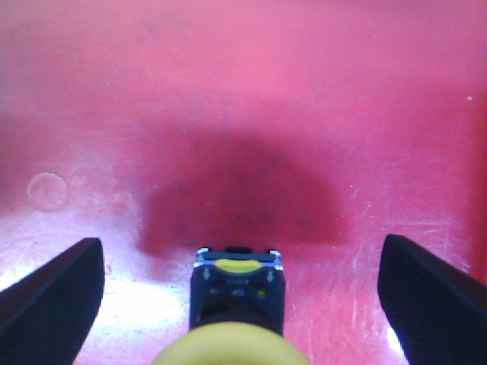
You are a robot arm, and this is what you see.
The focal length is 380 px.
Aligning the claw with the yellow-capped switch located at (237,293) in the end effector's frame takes 0.2 centimeters to the left and 0.4 centimeters down.
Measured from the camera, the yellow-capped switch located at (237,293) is 11.3 centimeters away.
